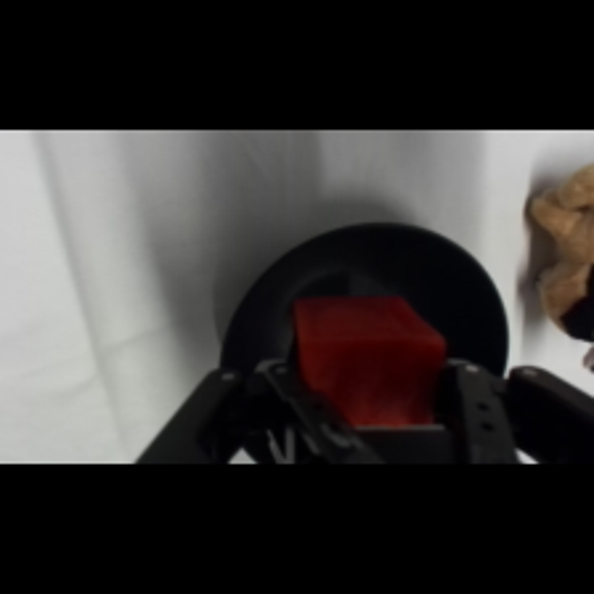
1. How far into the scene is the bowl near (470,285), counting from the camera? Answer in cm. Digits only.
18.4
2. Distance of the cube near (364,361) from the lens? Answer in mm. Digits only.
117
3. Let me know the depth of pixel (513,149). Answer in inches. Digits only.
8.7
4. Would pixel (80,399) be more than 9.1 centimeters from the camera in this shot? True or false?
True
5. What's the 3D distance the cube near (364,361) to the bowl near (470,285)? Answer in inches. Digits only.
4.1
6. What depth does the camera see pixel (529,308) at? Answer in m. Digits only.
0.258
